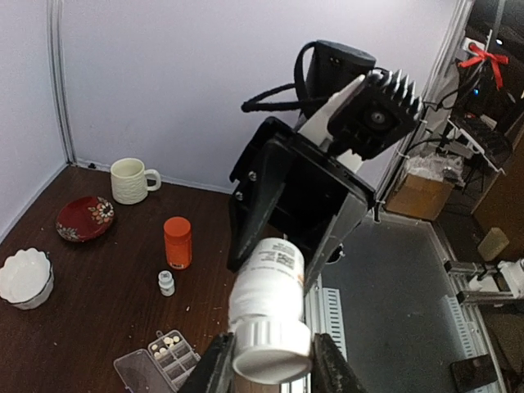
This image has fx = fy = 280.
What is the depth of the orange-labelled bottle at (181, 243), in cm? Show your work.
Real span ≈ 5.0 cm
Opposite edges: (165, 243), (191, 243)
Span in pixels = 191 − 165 = 26 px
Depth = focal length × real span / span in pixels = 280 × 5.0 / 26 = 53.8 cm
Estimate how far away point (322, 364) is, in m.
0.073
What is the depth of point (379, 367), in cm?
45.1
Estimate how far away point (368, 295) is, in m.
0.586
